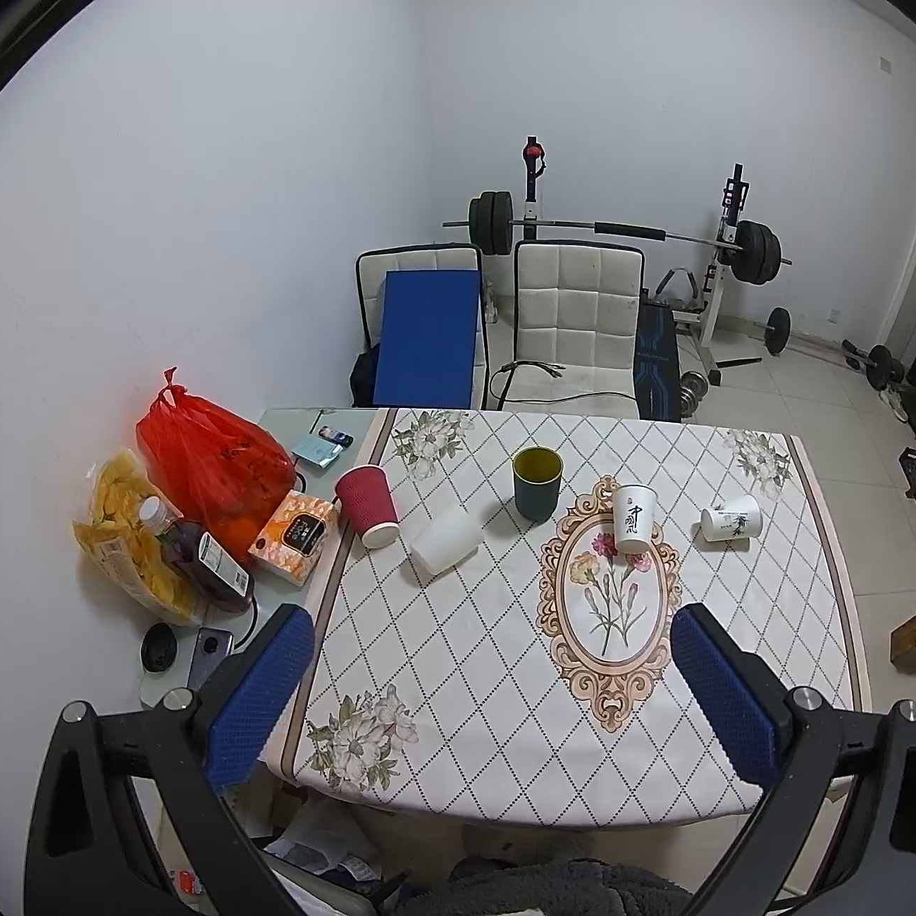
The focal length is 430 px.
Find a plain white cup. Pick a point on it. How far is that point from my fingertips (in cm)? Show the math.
Where the fingertips would meet: at (490, 591), depth: about 13.1 cm
Plain white cup: at (450, 535), depth: about 59.9 cm
Ahead = object depth - fingertip depth = 59.9 - 13.1 = 46.8 cm
Right of the fingertips: about -5.6 cm
Down from the fingertips: about 4.5 cm
Straight-line distance = sqrt(ahead^2 + right^2 + down^2) = sqrt(46.8^2 + (-5.6)^2 + 4.5^2) = 47.3 cm
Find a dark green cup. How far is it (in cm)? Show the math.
Pixel: (536, 466)
Edge pixels: (537, 447), (537, 523)
Span in pixels = 523 - 447 = 76 px
Actual span: about 11.8 cm
Distance = focal length * actual span / span in pixels = 430 * 11.8 / 76 = 66.8 cm
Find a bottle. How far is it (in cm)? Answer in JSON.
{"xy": [192, 552], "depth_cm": 47.3}
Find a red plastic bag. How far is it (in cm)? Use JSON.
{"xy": [227, 475], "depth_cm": 59.5}
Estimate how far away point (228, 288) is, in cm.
70.0
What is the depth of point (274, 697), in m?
0.09
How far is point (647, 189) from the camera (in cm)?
177.2
